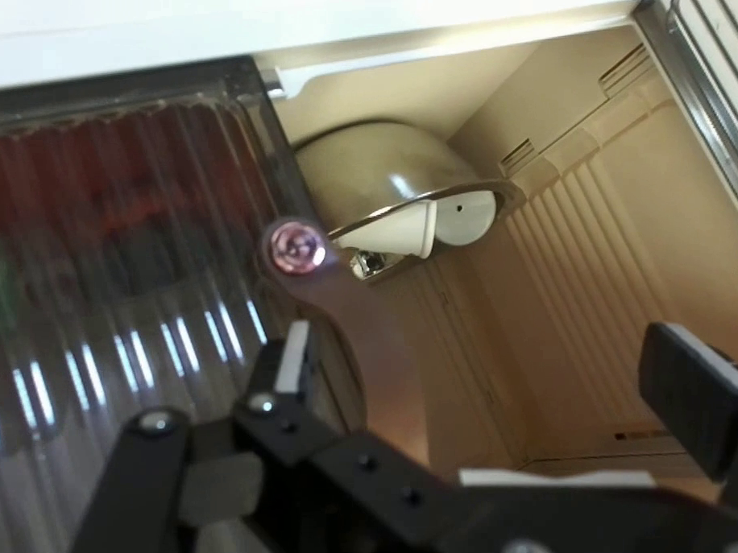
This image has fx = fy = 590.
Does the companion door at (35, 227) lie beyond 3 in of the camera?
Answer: yep
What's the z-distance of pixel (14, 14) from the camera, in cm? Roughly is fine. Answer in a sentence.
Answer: Measured from the camera, pixel (14, 14) is 16 cm away.
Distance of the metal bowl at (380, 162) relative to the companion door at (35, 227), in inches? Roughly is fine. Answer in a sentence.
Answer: The metal bowl at (380, 162) lies at a distance from the companion door at (35, 227) of about 9 in.
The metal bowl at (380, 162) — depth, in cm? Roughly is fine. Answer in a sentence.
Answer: The metal bowl at (380, 162) has a depth from the camera of 35 cm.
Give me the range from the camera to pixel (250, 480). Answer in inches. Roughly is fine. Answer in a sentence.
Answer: The camera sees pixel (250, 480) at a depth of 4 in.
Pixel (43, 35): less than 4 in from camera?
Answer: nope
